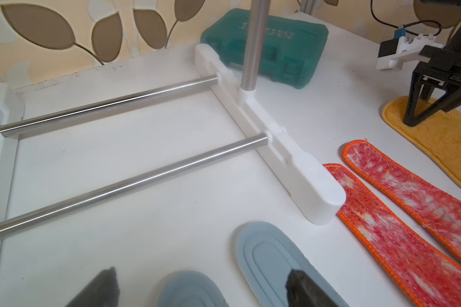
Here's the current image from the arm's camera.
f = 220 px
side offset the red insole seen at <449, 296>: 24 cm right.
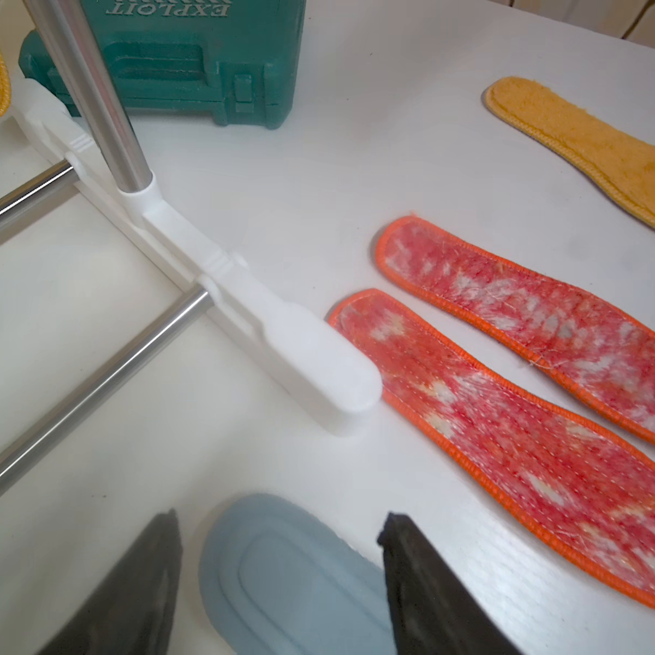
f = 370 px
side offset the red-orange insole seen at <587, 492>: 17 cm right.
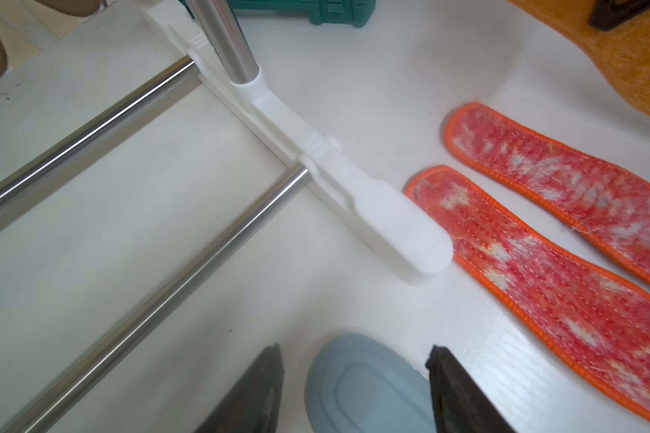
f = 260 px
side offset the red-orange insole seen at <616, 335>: 17 cm right.
